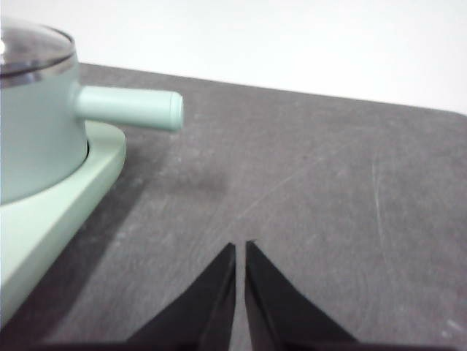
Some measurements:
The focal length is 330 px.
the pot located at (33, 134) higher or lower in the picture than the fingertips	higher
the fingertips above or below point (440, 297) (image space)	above
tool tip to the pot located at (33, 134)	7 inches
